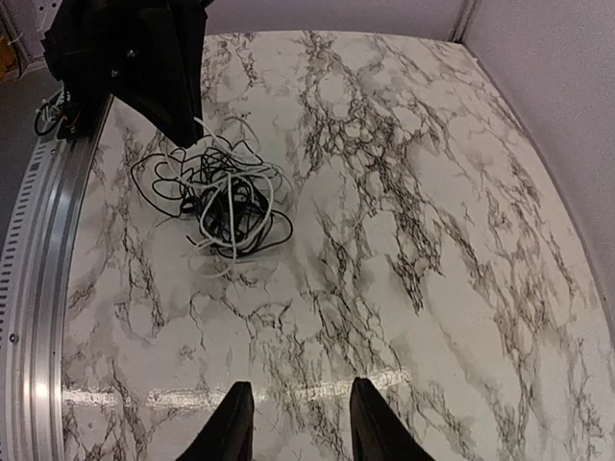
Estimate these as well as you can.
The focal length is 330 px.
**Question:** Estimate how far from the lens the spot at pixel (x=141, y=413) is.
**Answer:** About 25.7 centimetres from the camera.

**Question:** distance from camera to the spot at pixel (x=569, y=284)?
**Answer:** About 35.0 centimetres.

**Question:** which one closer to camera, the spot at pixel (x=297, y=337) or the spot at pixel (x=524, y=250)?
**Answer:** Pretty sure it's the spot at pixel (x=297, y=337).

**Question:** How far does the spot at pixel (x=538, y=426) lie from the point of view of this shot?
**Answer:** 26.3 centimetres from the camera.

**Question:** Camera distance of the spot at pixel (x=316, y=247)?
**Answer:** Somewhere near 35.4 centimetres.

